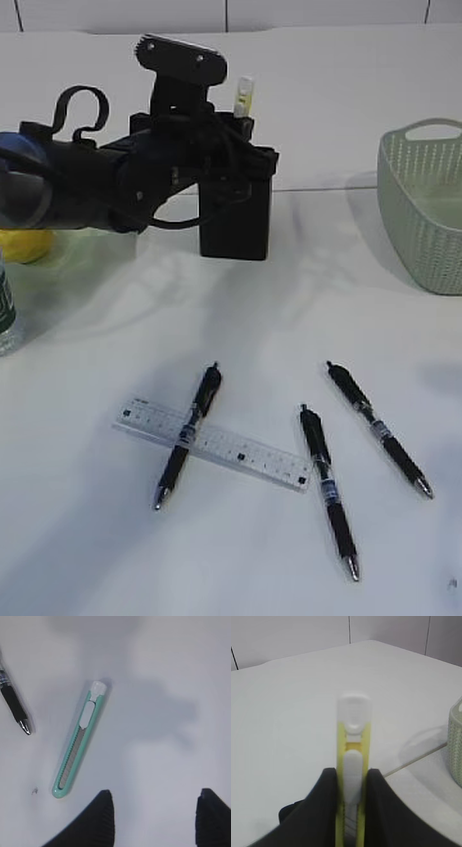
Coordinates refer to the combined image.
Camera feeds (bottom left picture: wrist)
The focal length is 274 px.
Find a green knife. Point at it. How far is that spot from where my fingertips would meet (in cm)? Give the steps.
Where the fingertips would meet: pixel (153, 797), depth ≈ 12.1 cm
Green knife: pixel (80, 747), depth ≈ 28.6 cm
Ahead = object depth - fingertip depth = 28.6 - 12.1 = 16.5 cm
Right of the fingertips ≈ -7.8 cm
Down from the fingertips ≈ -1.7 cm
Straight-line distance = √(ahead² + right² + down²) = √(16.5² + (-7.8)² + (-1.7)²) = 18.3 cm
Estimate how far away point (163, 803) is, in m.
0.294
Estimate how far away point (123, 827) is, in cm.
29.5
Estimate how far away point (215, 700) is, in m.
0.292
